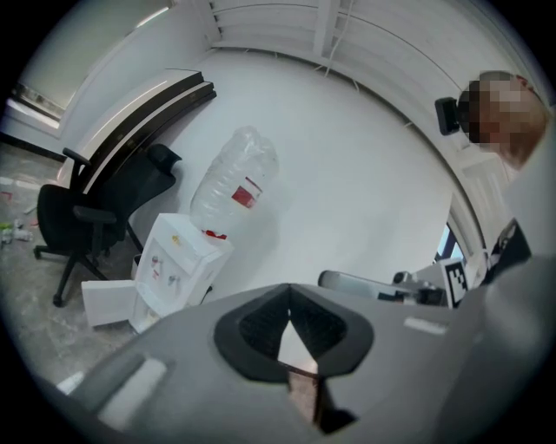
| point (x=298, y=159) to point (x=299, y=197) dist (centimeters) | 28.3 |
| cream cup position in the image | not found |
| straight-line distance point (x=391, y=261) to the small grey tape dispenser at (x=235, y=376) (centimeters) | not in frame |
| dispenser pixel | (x=173, y=265) |
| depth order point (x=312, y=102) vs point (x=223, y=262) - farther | point (x=312, y=102) |
